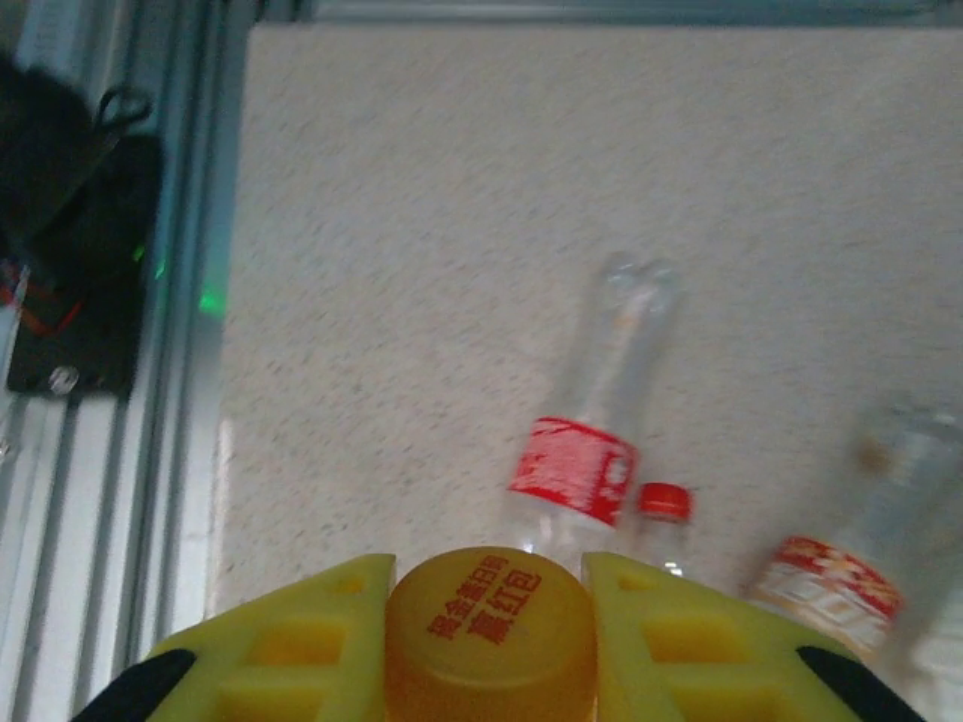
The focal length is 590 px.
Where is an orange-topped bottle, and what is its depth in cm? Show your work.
Location: (485, 640)
Edges: (387, 634), (595, 634)
Size in the image = 595 - 387 = 208 px
Physical size ≈ 2.8 cm
Distance = focal length * physical size / size in the image = 590 * 2.8 / 208 = 7.9 cm
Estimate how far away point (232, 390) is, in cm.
37.1
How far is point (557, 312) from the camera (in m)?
0.405
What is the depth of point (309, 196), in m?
0.424
